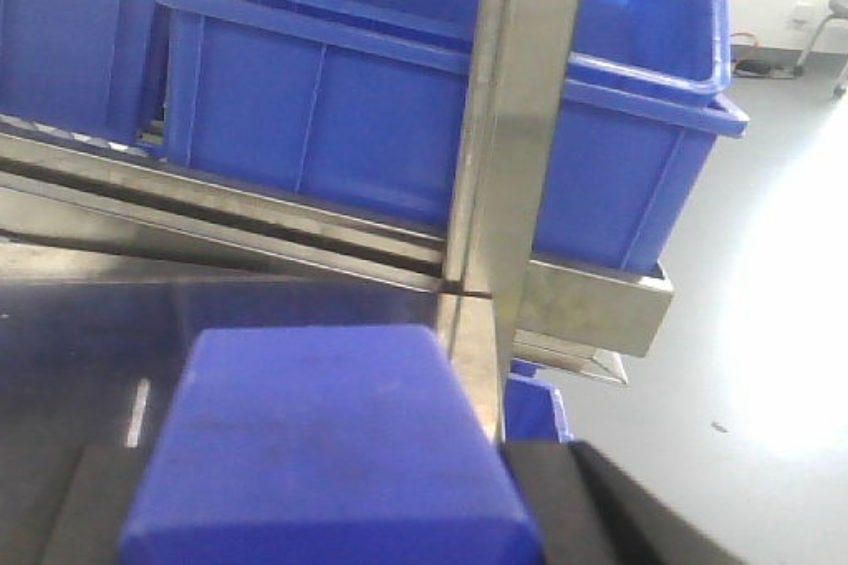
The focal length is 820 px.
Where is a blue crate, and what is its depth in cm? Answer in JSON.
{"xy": [343, 113], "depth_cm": 71.0}
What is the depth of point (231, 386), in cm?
10.5
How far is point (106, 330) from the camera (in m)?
0.599
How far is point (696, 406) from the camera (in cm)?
207.2
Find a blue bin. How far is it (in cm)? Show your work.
Pixel: (328, 542)
Edges: (131, 513), (525, 513)
Size in pixels = 525 - 131 = 394 px
True size ≈ 3.8 cm
Depth = focal length × true size / size in pixels = 820 × 3.8 / 394 = 7.9 cm
